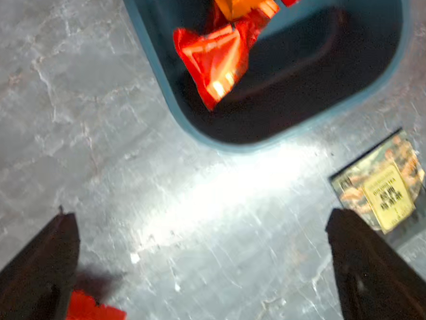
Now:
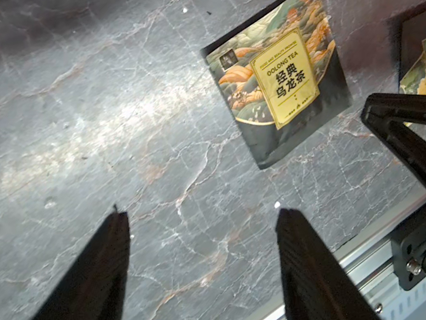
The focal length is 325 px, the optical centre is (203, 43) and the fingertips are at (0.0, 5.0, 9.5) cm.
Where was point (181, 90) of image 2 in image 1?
[315, 203]
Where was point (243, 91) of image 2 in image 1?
[357, 205]
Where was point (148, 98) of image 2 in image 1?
[296, 208]
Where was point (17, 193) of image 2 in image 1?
[223, 263]
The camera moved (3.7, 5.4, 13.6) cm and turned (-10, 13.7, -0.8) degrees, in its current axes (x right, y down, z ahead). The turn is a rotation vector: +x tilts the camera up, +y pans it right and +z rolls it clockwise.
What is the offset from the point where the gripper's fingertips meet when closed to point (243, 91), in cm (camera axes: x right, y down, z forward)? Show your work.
Same point in image 1: (357, 205)
Lens distortion: small, but non-square pixels can throw off triangulation
Depth by eye ≈ 19.0 cm
Right of the camera ≈ 2.3 cm
Down from the camera ≈ 2.6 cm
From the fingertips = (right, down, depth) − fingertips = (2.3, 2.6, 19.0) − (0.0, 5.0, 9.5) = (2.3, -2.4, 9.5) cm
Between the fingers? no
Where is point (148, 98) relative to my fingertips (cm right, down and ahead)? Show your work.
Same point in image 1: (296, 208)
Lens distortion: small
Without the rotation = (296, 208) rotated by (10, -13.7, 0.8) degrees = (211, 138)
Shift in x = 211 − 148 = 63 px
Pixels from centre = 211 − 203 = 8 px
Depth = (focal length × move right − pixels from centre × move ahead) ÷ shift = (325 × 3.7 − 8 × 13.6) ÷ 63 = (1202.5 − 108.8) ÷ 63 = 1093.7 ÷ 63 = 17.4 cm
Right of the camera ≈ -2.9 cm
Down from the camera ≈ 2.7 cm
From the fingertips = (right, down, depth) − fingertips = (-2.9, 2.7, 17.4) − (0.0, 5.0, 9.5) = (-2.9, -2.3, 7.9) cm
Between the fingers? no
